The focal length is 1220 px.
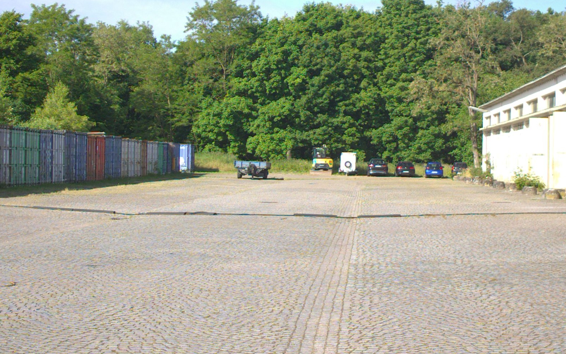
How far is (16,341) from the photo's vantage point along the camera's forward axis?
9590 millimetres

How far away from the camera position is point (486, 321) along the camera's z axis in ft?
37.2

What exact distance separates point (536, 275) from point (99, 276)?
568 cm

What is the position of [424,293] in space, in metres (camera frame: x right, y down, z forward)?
(1.62, 1.32, 13.98)

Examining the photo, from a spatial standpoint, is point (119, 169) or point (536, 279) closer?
point (536, 279)

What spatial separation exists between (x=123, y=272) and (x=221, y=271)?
1.31m

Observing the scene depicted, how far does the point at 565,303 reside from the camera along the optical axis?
12.8 meters

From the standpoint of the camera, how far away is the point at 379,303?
1288 centimetres

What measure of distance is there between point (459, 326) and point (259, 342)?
6.91ft

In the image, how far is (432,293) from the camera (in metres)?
13.9

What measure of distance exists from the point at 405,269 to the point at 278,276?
2.37 m

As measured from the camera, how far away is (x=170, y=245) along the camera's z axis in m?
20.3

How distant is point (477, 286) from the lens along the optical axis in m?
14.7

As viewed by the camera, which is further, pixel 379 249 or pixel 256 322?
pixel 379 249

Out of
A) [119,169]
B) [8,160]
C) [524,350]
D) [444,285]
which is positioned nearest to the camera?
[524,350]

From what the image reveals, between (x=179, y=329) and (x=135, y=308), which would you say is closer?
(x=179, y=329)

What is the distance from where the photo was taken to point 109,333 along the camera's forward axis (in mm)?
10137

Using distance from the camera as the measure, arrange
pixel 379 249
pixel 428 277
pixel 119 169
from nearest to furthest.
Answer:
pixel 428 277 < pixel 379 249 < pixel 119 169

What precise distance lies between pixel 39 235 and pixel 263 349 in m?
14.5

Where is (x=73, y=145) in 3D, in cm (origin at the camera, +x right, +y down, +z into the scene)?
(-1020, -150, 5924)

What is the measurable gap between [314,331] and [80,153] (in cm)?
5077

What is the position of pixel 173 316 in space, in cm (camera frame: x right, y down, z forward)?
(-102, 130, 1138)

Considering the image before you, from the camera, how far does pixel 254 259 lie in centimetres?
1832
